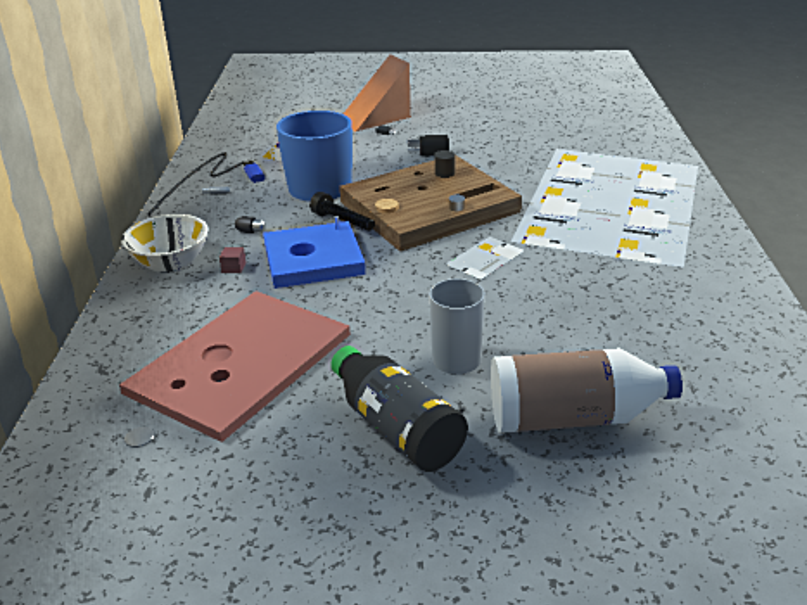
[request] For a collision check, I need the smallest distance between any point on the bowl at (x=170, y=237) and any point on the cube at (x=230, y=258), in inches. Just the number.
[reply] 0.9
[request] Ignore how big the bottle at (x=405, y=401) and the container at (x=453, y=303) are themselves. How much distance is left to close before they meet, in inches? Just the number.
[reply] 2.1
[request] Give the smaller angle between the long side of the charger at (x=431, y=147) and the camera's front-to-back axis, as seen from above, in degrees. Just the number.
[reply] 89
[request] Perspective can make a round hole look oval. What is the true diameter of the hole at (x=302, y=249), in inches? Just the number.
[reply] 1.2
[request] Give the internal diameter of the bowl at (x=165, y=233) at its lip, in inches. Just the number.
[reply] 3.6
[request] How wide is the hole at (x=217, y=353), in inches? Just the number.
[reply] 1.2
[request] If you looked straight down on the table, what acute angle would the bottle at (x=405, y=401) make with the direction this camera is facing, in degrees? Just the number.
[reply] 36
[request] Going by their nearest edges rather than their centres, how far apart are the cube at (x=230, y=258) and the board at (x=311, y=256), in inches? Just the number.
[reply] 1.0
